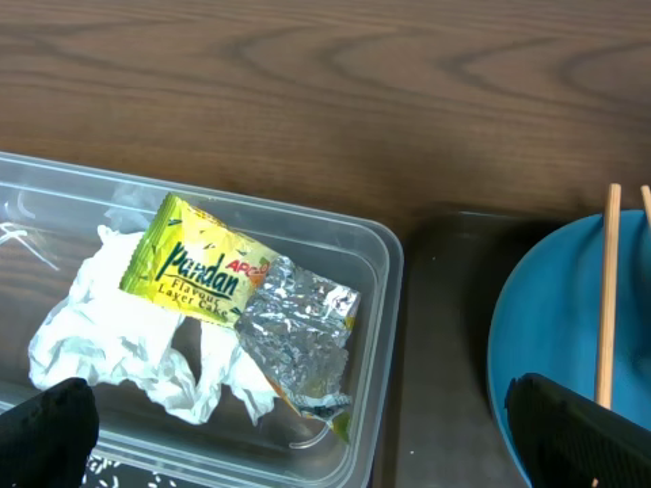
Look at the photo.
Question: How far should the hand move laterally to line up with the yellow-green snack packet at 197,270 in inches? A rough figure will do. Answer in JSON. Use signs: + is right.
Answer: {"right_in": -2}

Question: Find the depth of the yellow-green snack packet at 197,270. (Unit: inches) A rough figure will do. Answer in JSON.
Answer: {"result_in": 9}

